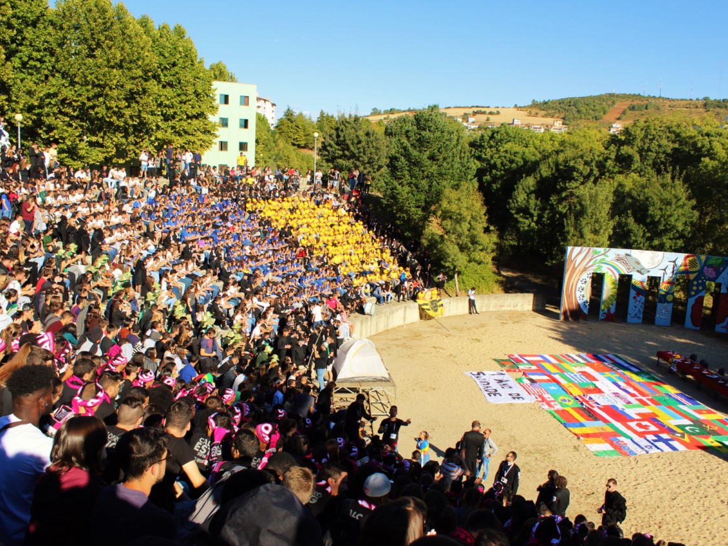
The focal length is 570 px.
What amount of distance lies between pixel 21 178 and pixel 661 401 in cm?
2142

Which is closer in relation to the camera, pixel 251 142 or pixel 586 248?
pixel 586 248

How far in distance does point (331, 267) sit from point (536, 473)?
13749mm

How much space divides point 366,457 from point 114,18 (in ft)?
104

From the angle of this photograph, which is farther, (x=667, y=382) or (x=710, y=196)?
(x=710, y=196)

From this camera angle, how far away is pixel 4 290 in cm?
935

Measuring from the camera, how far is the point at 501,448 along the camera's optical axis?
48.2ft

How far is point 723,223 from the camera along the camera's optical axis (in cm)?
3123

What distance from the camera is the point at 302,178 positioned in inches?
1803

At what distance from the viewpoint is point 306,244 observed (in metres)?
26.6

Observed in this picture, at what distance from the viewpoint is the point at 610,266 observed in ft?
93.3

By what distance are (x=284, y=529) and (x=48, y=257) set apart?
12011mm

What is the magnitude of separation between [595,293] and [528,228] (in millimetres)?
5698

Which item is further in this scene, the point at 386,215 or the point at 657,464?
the point at 386,215

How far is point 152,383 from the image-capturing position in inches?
310

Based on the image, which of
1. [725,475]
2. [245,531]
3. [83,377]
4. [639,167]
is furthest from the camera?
[639,167]

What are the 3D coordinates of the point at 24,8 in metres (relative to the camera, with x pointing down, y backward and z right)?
(-13.11, -27.81, -16.82)

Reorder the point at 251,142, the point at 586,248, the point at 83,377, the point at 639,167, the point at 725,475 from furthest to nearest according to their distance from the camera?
the point at 251,142 > the point at 639,167 > the point at 586,248 > the point at 725,475 > the point at 83,377

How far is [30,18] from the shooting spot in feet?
92.3

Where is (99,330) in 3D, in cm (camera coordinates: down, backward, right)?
(90, -883, -415)

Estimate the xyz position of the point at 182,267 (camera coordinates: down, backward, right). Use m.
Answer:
(-0.16, -16.39, -5.27)

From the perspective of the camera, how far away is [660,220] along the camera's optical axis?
30.9 metres

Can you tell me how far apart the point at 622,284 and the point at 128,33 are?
31825 millimetres
